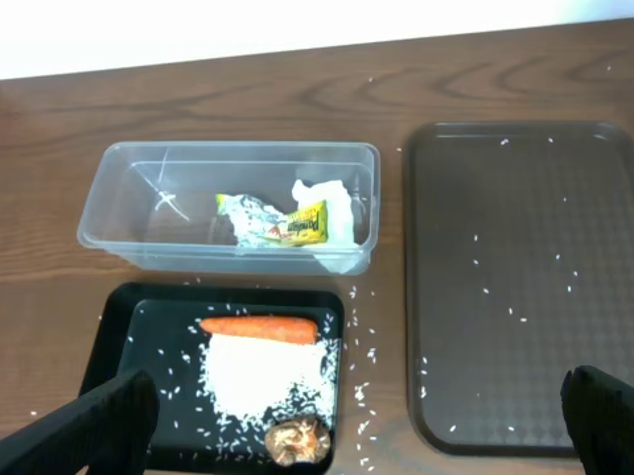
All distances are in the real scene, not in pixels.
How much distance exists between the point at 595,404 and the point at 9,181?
76.2 centimetres

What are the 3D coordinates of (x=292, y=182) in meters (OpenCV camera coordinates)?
(-0.029, -0.070, 0.552)

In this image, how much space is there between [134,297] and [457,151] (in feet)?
1.464

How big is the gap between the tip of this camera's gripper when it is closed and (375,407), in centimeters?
39.0

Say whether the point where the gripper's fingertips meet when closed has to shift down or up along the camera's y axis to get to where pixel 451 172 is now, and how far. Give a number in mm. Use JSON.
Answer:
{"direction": "up", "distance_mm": 120}

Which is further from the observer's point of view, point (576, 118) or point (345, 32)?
point (345, 32)

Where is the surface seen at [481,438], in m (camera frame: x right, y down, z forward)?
(0.168, 0.206, 0.421)

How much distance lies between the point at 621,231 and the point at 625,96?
0.712ft

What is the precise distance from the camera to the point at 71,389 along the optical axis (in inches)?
20.18

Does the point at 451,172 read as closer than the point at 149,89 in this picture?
Yes

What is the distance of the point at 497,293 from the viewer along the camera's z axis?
0.477 metres

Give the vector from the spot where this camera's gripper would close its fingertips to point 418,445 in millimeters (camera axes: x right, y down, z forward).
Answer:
(95, 180, 335)

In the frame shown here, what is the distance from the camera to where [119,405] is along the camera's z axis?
8.5 cm

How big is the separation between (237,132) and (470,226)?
0.352 meters

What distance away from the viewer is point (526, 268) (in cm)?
48.3

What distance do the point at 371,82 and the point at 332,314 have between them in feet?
1.159

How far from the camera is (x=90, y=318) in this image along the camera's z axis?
0.545 meters

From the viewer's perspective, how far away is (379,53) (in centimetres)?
65.3

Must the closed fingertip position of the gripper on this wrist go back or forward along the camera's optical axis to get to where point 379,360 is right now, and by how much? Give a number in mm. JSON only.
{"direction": "forward", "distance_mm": 375}

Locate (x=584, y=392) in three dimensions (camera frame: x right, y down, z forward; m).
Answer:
(0.055, 0.032, 0.083)

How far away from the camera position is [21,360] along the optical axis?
53.7 cm

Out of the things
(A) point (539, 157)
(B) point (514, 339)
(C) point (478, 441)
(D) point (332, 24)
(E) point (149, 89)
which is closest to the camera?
(C) point (478, 441)

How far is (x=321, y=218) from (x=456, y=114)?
0.258 metres

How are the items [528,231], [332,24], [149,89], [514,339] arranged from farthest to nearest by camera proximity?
[149,89] → [332,24] → [528,231] → [514,339]

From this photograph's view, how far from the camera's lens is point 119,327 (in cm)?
51.6

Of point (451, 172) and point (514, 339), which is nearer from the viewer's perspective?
point (514, 339)

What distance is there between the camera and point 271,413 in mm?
463
